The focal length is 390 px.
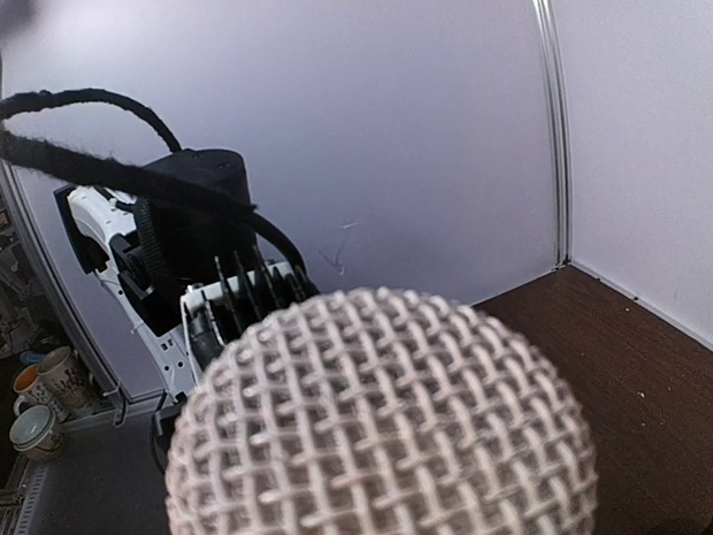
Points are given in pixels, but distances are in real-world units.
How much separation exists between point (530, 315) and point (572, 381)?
182mm

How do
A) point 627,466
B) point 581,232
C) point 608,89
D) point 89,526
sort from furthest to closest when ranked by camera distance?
point 581,232, point 608,89, point 89,526, point 627,466

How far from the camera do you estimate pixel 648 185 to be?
547 millimetres

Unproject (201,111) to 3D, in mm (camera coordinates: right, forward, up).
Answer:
(-237, 534, 239)

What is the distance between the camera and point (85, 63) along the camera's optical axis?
1.452ft

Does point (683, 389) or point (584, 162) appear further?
point (584, 162)

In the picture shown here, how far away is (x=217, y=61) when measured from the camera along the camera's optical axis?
1.678ft

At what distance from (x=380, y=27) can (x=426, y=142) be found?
0.712 feet

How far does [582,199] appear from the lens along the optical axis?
2.383 feet

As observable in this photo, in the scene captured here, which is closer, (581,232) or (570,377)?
(570,377)

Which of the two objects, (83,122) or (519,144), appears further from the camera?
(519,144)

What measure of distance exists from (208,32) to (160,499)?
0.701 meters

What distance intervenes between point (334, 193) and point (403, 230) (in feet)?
0.483

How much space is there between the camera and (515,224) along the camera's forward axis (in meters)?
0.778

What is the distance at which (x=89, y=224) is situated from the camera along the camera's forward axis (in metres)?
0.322

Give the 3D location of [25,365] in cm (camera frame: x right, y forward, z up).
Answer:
(-81.0, 69.5, -24.1)

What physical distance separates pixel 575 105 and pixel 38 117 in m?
0.975

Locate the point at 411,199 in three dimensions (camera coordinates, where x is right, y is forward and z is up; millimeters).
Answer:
(98, 688, 121)

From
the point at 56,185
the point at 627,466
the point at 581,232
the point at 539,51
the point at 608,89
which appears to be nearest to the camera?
the point at 627,466

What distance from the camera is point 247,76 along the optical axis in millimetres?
533

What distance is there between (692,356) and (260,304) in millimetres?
681

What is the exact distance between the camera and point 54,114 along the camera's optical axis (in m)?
0.454

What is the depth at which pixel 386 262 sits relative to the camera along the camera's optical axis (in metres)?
0.721
